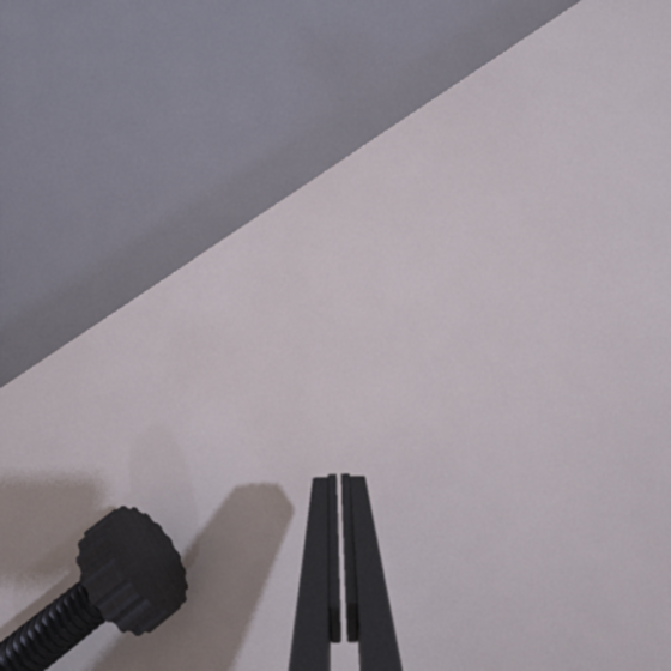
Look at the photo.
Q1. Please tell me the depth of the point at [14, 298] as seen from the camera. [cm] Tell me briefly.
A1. Depth: 54.5 centimetres.

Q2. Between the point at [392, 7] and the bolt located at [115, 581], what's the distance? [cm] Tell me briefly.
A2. I'd say 65.7 centimetres.

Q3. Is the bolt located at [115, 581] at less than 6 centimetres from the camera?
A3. no

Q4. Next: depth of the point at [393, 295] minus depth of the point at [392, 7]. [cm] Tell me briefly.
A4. Something like -36.5 centimetres.

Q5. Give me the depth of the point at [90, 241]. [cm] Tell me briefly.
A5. Maybe 54.7 centimetres.

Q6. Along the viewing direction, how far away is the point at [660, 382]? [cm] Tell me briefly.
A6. The point at [660, 382] sits about 16.1 centimetres away.

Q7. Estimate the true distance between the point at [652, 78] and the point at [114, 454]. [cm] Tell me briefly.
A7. Close to 29.6 centimetres.

